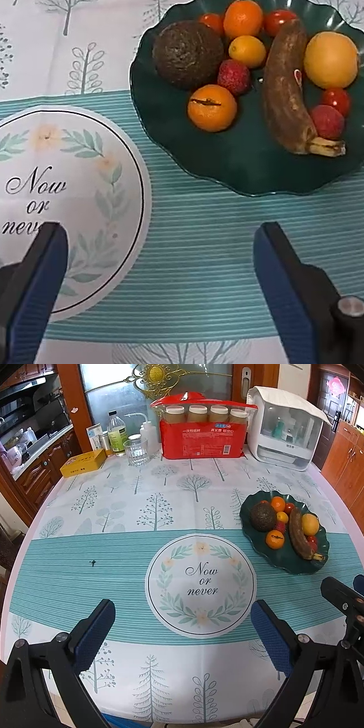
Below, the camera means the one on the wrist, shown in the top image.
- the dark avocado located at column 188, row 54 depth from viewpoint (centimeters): 31.5
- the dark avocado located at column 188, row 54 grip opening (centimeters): 6.4
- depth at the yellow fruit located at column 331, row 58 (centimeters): 31.3
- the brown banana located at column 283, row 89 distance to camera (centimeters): 30.5
